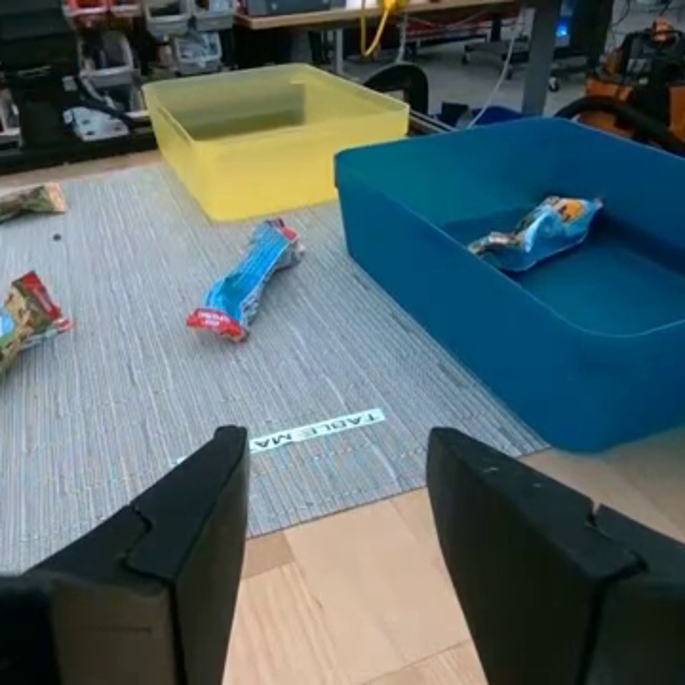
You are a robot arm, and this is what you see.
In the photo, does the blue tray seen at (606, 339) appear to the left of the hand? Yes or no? no
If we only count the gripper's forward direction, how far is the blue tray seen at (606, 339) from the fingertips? 4.6 in
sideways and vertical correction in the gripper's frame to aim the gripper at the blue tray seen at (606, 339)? right 4.3 in and down 0.8 in
